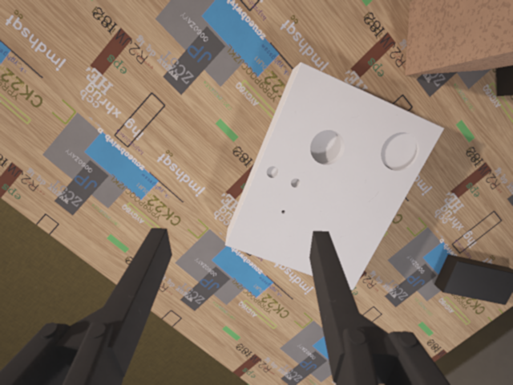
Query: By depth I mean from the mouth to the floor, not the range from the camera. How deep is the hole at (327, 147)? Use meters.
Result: 0.012
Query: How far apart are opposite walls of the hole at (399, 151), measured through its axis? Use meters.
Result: 0.040
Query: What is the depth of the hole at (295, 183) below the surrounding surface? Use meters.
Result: 0.005
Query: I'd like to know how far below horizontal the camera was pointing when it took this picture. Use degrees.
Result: 74
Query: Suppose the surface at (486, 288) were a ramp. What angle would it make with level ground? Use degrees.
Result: 0
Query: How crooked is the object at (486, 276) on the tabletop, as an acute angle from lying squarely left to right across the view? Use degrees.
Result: 14
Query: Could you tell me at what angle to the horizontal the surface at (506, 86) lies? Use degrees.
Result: 90
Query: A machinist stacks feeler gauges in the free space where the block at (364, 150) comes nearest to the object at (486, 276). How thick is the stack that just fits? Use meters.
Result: 0.127
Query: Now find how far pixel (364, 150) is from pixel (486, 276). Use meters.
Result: 0.258
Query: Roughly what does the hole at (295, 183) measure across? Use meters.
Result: 0.010
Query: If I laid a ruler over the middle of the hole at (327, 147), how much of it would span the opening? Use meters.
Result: 0.036
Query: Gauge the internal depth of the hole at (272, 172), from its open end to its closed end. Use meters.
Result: 0.004
